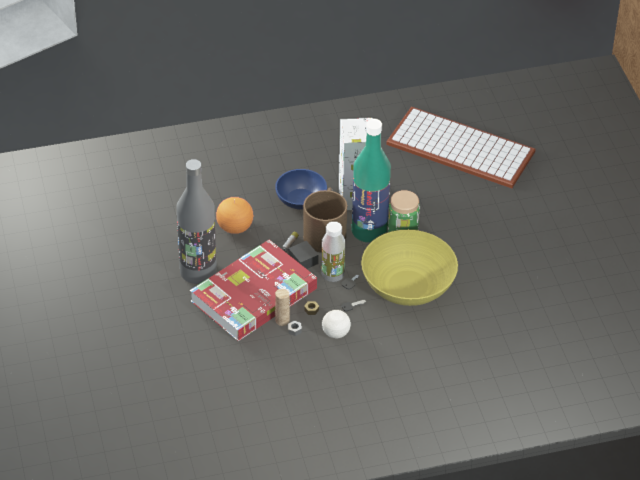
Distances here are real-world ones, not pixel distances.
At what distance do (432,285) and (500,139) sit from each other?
0.464m

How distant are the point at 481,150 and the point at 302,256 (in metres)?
0.519

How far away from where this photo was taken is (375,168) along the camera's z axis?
3998mm

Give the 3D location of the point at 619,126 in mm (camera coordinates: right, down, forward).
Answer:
(669, -254, 4403)

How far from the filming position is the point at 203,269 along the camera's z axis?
4.022 meters

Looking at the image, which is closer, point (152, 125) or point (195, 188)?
point (195, 188)

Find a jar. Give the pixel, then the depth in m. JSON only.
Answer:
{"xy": [403, 211], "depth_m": 4.067}

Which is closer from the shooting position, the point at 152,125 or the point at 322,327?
the point at 322,327

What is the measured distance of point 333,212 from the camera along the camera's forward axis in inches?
163.35

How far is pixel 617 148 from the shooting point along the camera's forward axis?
4353mm

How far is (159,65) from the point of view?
5713mm

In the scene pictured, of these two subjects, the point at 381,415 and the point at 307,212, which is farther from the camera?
the point at 307,212

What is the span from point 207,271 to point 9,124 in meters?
1.673

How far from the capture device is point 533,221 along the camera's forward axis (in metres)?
4.189

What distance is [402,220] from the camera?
4082mm

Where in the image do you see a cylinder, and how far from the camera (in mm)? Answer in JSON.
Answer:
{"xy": [282, 307], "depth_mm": 3931}

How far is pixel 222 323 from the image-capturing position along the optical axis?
12.992 feet

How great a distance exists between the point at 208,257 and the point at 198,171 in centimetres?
22.5

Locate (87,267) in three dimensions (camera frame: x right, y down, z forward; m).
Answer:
(-0.481, 0.057, 4.078)
